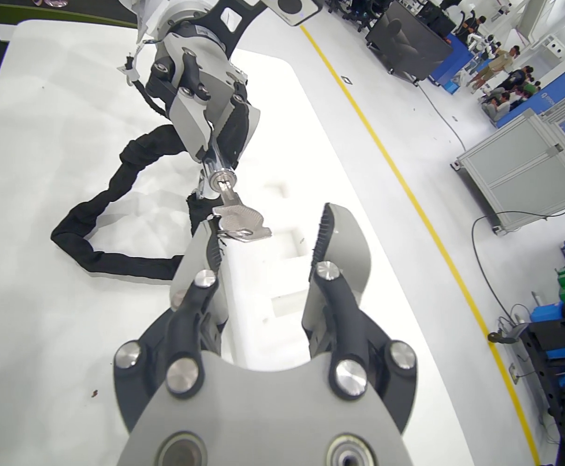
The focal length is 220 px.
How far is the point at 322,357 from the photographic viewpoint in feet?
0.213

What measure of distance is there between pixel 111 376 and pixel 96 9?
104.3 cm

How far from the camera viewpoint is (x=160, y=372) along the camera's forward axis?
0.210 feet

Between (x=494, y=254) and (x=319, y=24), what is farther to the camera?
(x=319, y=24)

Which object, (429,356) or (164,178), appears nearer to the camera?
(164,178)

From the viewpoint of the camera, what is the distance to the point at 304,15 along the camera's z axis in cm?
15.9

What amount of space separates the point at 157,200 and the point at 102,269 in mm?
112

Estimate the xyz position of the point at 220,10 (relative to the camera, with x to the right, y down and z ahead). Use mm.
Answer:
(-58, -205, 184)

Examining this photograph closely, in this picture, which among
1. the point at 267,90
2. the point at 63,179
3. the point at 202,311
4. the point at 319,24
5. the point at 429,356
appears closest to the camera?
the point at 202,311

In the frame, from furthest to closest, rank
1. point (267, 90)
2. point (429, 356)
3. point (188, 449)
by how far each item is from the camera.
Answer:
point (267, 90)
point (429, 356)
point (188, 449)

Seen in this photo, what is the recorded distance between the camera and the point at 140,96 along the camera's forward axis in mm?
354

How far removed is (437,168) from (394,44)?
2.093 m

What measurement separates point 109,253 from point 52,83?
30.8cm

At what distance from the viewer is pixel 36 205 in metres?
0.237

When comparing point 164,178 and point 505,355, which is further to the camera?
point 505,355

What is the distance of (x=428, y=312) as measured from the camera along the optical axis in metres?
1.341

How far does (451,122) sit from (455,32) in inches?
63.44

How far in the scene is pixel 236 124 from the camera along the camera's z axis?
0.495ft

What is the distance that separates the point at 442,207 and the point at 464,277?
65.1 cm

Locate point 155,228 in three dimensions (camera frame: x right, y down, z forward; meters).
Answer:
(-0.172, -0.006, 0.287)

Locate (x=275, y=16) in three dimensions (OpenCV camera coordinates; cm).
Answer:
(-8.3, -235.7, 221.7)

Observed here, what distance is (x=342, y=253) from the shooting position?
94mm

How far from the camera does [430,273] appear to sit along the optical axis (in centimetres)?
150.6
